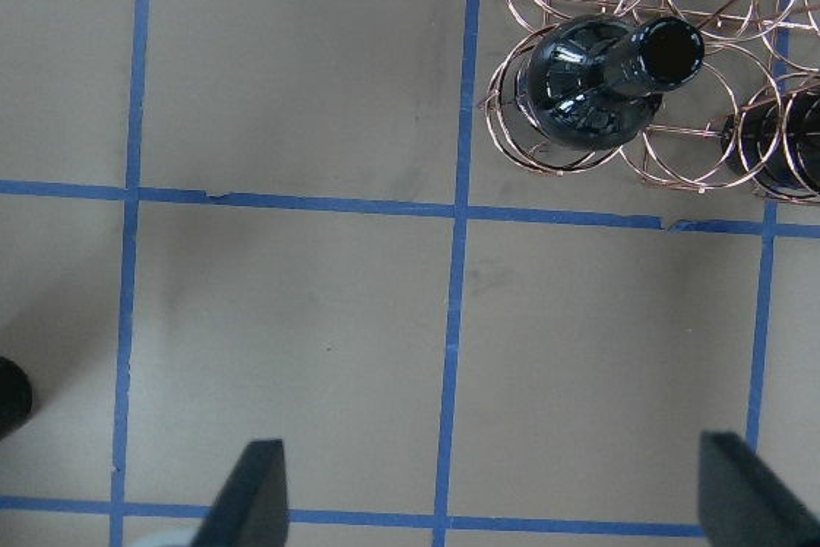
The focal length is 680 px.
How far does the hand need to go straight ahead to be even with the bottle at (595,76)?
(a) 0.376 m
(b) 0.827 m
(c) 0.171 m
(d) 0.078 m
(c) 0.171 m
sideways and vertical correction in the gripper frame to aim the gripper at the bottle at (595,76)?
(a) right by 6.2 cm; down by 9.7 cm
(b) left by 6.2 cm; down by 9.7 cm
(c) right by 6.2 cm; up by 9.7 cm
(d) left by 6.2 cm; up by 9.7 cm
(c) right by 6.2 cm; up by 9.7 cm
